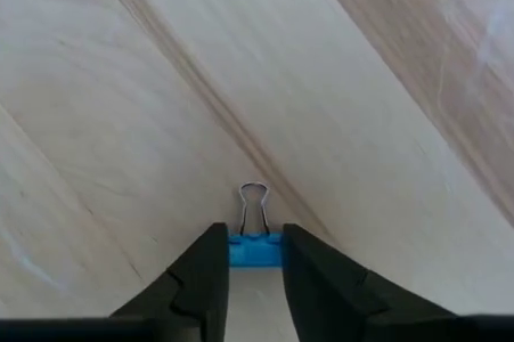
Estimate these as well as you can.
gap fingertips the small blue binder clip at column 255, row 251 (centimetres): 1.2
